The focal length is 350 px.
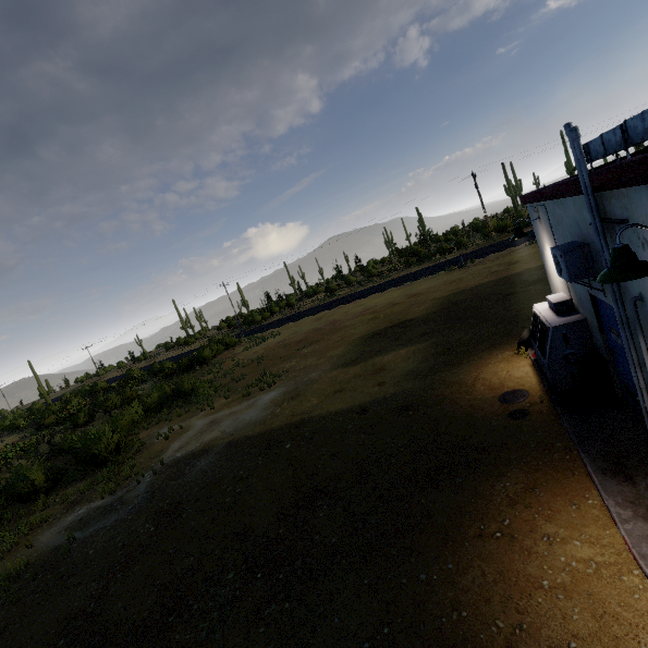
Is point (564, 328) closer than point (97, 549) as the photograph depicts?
Yes

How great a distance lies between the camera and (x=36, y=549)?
445 inches

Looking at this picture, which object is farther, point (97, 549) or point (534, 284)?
point (534, 284)

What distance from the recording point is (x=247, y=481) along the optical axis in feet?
32.5

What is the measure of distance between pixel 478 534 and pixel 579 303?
5103mm

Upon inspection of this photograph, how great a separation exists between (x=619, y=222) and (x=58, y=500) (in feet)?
67.2

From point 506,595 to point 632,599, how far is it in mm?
1233

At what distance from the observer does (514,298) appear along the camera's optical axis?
1647 cm

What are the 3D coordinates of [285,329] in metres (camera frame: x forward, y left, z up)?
(36.64, 4.03, -0.58)

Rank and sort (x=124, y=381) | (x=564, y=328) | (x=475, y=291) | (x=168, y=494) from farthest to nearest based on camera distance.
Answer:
(x=124, y=381)
(x=475, y=291)
(x=168, y=494)
(x=564, y=328)

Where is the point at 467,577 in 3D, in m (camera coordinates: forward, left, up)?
(4.76, -1.91, -3.38)

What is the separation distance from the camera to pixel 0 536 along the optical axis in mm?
13053

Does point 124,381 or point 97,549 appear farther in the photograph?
point 124,381

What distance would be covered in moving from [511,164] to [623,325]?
281ft

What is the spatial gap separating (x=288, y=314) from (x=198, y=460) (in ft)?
132

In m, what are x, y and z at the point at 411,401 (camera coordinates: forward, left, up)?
(10.56, -2.61, -2.32)

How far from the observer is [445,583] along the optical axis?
4829 mm

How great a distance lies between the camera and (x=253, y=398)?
59.7 feet

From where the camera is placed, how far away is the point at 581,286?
6870 mm

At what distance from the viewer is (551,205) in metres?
7.04

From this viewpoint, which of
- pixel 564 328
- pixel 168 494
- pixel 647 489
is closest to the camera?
pixel 647 489

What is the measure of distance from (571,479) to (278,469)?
688 centimetres

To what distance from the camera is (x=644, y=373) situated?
5121 mm
